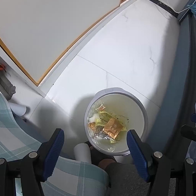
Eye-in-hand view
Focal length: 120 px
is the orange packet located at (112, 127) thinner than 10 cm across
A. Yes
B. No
A

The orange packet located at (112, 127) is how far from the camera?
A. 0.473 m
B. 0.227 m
A

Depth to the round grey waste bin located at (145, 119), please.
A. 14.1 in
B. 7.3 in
A

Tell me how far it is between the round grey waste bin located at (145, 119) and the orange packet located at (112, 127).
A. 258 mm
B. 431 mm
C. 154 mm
C

